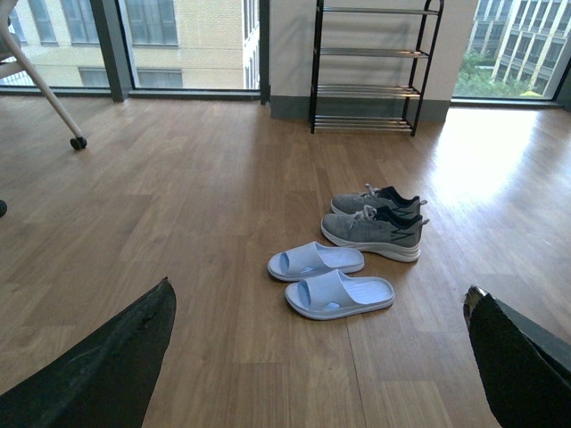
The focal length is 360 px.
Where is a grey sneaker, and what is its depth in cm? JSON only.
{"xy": [373, 231], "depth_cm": 87.3}
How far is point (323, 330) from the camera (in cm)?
67.8
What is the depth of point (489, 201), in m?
1.109
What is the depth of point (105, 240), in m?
0.902
